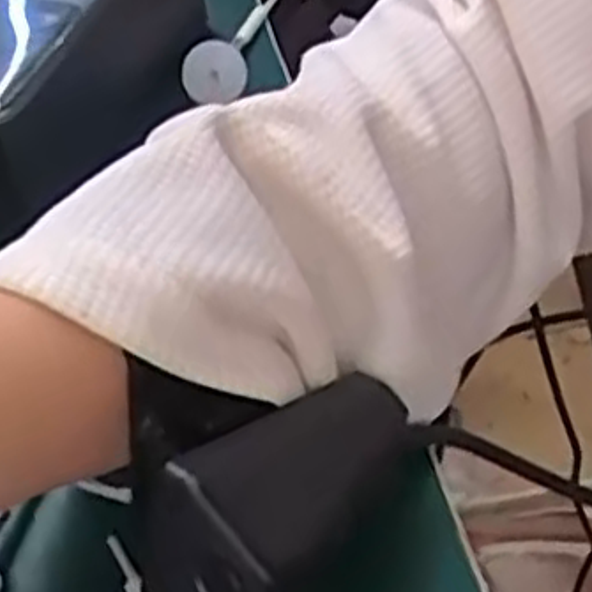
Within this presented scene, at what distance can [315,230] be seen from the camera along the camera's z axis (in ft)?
0.85

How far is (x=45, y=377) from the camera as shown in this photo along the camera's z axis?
0.668ft

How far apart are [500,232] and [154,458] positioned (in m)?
0.11

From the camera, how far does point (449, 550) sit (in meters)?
0.26

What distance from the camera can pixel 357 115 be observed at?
0.27 metres

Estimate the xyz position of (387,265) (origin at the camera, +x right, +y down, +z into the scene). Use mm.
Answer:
(21, -7, 253)

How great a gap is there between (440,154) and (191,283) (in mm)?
86

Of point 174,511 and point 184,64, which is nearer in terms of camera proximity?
point 174,511

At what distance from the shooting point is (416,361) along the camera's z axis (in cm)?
26.7

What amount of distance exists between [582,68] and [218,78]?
14.7 centimetres

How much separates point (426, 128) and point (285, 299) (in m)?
0.07

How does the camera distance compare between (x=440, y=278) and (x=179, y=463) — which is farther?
(x=440, y=278)

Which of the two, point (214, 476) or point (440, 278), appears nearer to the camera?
point (214, 476)

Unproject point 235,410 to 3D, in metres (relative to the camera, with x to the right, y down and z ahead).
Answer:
(-0.012, 0.024, 0.229)

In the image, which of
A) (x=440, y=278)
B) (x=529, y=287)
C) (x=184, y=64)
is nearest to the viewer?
(x=440, y=278)

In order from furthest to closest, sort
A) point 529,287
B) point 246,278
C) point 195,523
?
1. point 529,287
2. point 246,278
3. point 195,523

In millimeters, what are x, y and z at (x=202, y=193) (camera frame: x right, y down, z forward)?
(-19, -21, 231)

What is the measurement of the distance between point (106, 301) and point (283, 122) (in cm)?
8.1

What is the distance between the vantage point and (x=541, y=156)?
0.29m

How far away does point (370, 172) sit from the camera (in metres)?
0.26

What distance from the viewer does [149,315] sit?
0.699ft

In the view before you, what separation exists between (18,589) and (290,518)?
88 mm

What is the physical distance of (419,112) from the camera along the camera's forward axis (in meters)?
0.28
